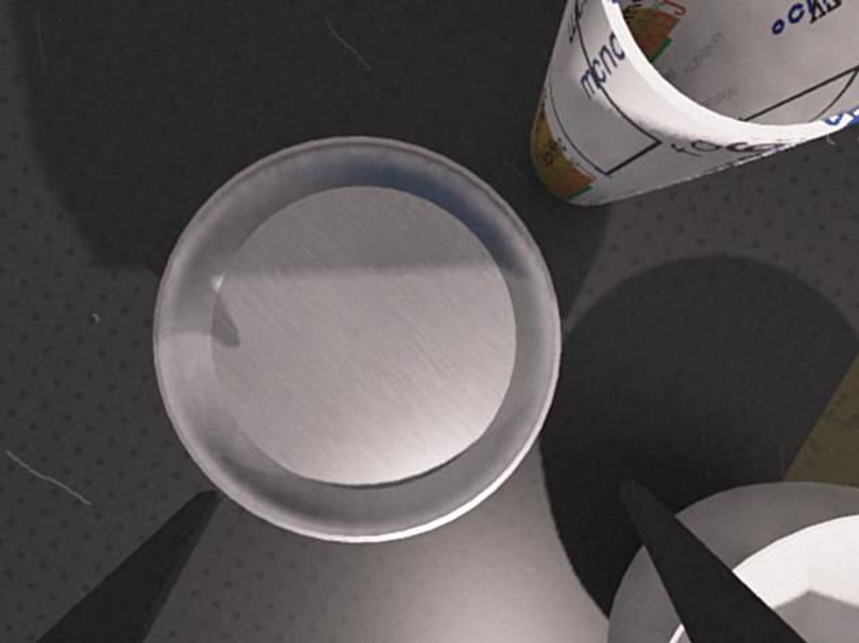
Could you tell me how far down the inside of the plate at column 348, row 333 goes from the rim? ~1.3 cm
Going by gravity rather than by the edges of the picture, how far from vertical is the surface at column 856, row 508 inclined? ~0°
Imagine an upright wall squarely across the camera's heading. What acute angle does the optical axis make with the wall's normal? ~88°
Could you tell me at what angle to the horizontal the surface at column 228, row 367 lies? ~0°
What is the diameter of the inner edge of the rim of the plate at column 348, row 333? ~13.0 cm
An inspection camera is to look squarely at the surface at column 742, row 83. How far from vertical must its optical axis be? ~84°
